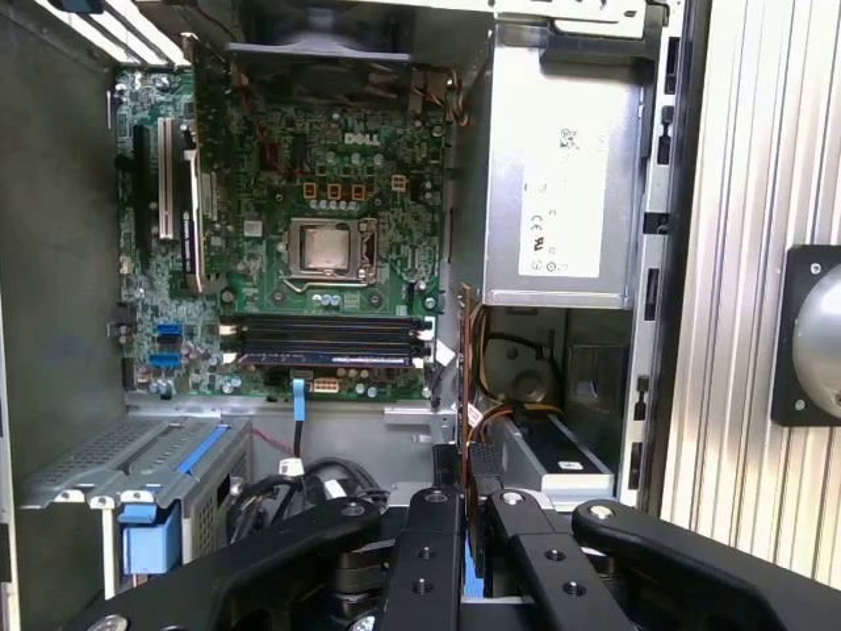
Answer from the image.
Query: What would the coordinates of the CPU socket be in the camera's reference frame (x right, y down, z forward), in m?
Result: (-0.068, -0.054, 0.397)
